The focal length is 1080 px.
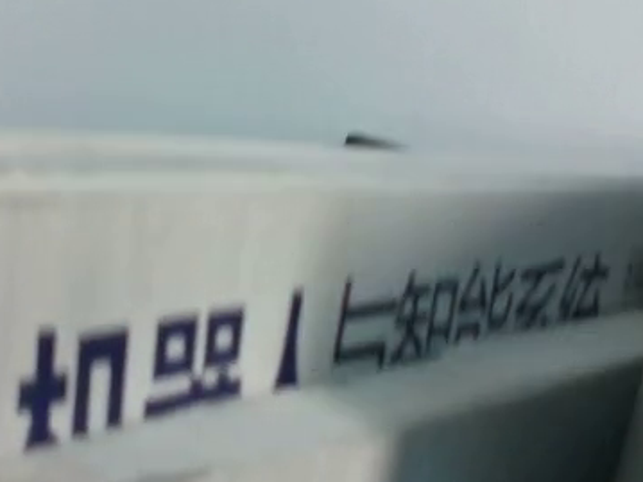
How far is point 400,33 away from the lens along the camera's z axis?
0.300 metres

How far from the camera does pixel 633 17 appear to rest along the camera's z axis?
311 mm

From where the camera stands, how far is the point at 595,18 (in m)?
0.310

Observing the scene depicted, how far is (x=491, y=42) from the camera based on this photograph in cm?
30.6

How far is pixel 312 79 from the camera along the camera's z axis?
0.296 metres

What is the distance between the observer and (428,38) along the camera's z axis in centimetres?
30.2

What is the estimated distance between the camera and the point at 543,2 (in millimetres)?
307

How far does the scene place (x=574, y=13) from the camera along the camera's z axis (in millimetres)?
308
